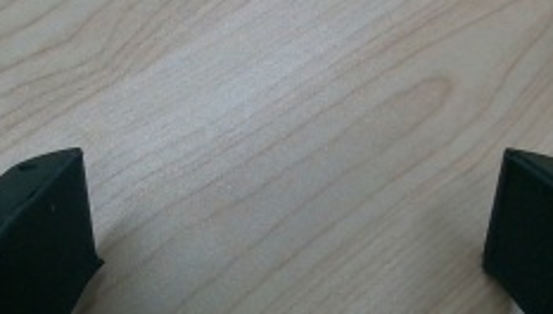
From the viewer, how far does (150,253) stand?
0.326ft

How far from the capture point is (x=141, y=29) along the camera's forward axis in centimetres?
12.6

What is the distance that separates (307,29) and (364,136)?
32 mm

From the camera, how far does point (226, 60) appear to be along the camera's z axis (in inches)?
4.83

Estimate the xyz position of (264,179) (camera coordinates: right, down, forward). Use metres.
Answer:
(-0.003, 0.005, 0.108)

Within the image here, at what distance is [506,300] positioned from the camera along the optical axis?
0.098 m

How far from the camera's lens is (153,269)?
3.85 inches

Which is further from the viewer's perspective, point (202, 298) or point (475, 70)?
point (475, 70)

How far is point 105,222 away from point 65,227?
24 mm

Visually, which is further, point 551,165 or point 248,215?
point 248,215

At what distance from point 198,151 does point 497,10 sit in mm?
83

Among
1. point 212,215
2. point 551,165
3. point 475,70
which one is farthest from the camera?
point 475,70

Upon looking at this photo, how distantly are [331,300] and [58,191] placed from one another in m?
0.053

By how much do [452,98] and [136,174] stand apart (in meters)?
0.072

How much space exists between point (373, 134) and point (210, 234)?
0.138 ft

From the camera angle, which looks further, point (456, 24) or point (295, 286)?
point (456, 24)

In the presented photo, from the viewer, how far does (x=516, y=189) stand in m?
0.085

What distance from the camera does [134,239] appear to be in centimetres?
10.1

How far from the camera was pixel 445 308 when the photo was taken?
0.317 feet

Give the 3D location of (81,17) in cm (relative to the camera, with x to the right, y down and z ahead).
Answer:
(-4.8, -3.4, 12.7)

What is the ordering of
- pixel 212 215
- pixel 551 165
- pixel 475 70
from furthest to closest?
1. pixel 475 70
2. pixel 212 215
3. pixel 551 165

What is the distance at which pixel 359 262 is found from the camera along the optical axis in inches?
3.95

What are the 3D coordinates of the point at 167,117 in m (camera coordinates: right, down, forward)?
(-0.024, -0.009, 0.114)
